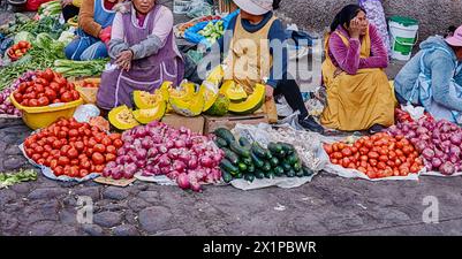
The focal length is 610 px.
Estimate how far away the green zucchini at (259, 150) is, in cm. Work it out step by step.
Edge pixels: (251, 145), (267, 157)
Actual size ≈ 16.0 cm
Size in pixels = √((267 − 251)² + (157 − 145)²) = 20 px
Distance = focal length × actual size ÷ size in pixels = 610 × 16.0 ÷ 20 = 488.0 cm
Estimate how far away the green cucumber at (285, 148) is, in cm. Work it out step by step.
Edge pixels: (280, 142), (290, 154)
Actual size ≈ 12.7 cm
Size in pixels = √((290 − 280)² + (154 − 142)²) = 16 px
Distance = focal length × actual size ÷ size in pixels = 610 × 12.7 ÷ 16 = 484.2 cm
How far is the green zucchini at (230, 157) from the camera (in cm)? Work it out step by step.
Edge pixels: (221, 148), (239, 161)
Actual size ≈ 17.2 cm
Size in pixels = √((239 − 221)² + (161 − 148)²) = 22 px
Distance = focal length × actual size ÷ size in pixels = 610 × 17.2 ÷ 22 = 476.9 cm
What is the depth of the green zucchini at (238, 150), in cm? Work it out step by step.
Edge pixels: (229, 144), (249, 155)
Actual size ≈ 18.6 cm
Size in pixels = √((249 − 229)² + (155 − 144)²) = 23 px
Distance = focal length × actual size ÷ size in pixels = 610 × 18.6 ÷ 23 = 493.3 cm
